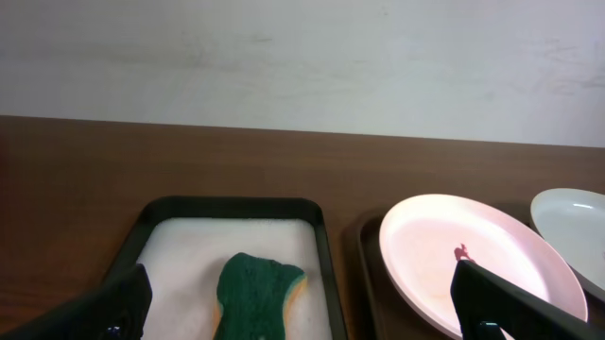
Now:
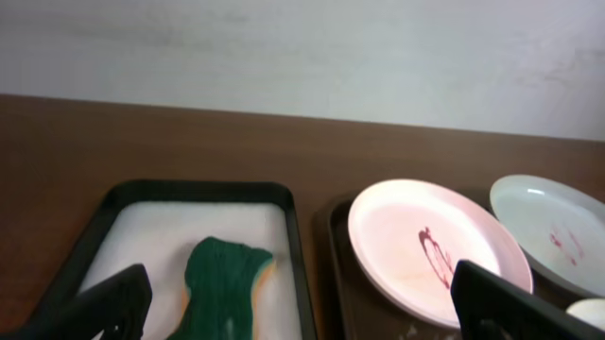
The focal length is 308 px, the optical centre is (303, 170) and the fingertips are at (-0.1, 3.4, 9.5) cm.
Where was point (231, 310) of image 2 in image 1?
[262, 327]
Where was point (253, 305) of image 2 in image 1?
[285, 323]
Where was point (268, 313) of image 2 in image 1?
[301, 331]
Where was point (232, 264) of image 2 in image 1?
[262, 281]
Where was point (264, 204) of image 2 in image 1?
[293, 220]
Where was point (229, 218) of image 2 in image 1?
[259, 234]
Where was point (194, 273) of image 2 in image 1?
[225, 289]
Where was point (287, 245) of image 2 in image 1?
[318, 261]
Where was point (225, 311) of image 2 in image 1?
[257, 328]
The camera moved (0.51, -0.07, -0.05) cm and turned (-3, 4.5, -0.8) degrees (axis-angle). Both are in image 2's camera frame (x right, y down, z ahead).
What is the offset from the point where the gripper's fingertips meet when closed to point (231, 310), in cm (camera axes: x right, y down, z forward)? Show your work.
Same point in image 1: (262, 327)
Lens distortion: small
Without the rotation = (262, 327) rotated by (3, -4.5, 0.8) degrees = (236, 308)
Shift in x = 236 - 231 = 5 px, too small to triangulate
Depth by eye: about 22.6 cm
Right of the camera = (x - centre x) * depth / focal length = (231 - 303) * 22.6 / 308 = -5.3 cm
Down from the camera = (y - centre y) * depth / focal length = (310 - 170) * 22.6 / 308 = 10.3 cm
From the fingertips = (right, down, depth) - fingertips = (-5.3, 10.3, 22.6) - (-0.1, 3.4, 9.5) = (-5.2, 6.9, 13.1) cm
Between the fingers? no
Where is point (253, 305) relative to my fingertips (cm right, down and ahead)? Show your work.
Same point in image 1: (285, 323)
Lens distortion: small
Without the rotation = (285, 323) rotated by (3, -4.5, 0.8) degrees = (259, 304)
Shift in x = 259 - 253 = 6 px, too small to triangulate
Depth by eye: about 23.8 cm
Right of the camera = (x - centre x) * depth / focal length = (253 - 303) * 23.8 / 308 = -3.9 cm
Down from the camera = (y - centre y) * depth / focal length = (305 - 170) * 23.8 / 308 = 10.4 cm
From the fingertips = (right, down, depth) - fingertips = (-3.9, 10.4, 23.8) - (-0.1, 3.4, 9.5) = (-3.8, 7.0, 14.3) cm
Between the fingers? no
